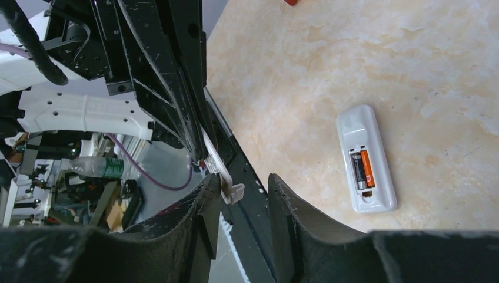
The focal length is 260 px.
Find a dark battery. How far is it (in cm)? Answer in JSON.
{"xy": [359, 170], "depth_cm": 30.8}
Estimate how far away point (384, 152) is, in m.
0.300
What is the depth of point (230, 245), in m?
0.475
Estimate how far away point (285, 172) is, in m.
0.416
